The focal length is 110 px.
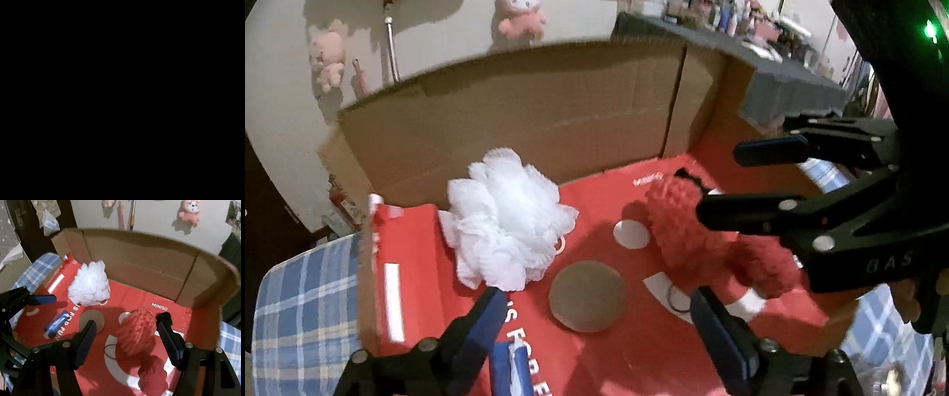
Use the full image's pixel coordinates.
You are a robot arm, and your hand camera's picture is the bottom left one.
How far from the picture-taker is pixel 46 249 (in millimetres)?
1053

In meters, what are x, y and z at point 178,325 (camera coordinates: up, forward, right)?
(-0.057, 0.202, 0.117)

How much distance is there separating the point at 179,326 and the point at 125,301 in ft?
0.41

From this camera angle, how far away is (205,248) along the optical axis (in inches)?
30.03

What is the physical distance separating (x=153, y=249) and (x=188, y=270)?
6.4cm

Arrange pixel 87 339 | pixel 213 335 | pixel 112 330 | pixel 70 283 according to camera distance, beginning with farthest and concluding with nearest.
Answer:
pixel 70 283, pixel 112 330, pixel 213 335, pixel 87 339

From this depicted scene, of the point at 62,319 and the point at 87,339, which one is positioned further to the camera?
the point at 62,319

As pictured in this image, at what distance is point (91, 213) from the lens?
105.4 centimetres

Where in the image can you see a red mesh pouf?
(137, 332)

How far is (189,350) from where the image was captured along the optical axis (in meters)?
0.06

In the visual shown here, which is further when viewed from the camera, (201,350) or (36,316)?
(36,316)

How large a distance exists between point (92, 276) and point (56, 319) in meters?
0.13

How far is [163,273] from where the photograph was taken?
184 millimetres

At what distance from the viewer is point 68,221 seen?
44.76 inches

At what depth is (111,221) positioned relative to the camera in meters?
1.05

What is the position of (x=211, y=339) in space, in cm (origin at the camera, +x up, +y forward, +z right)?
(-6.2, 11.2, 12.9)

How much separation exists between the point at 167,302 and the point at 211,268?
0.407 feet

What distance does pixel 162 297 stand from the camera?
23.6 cm
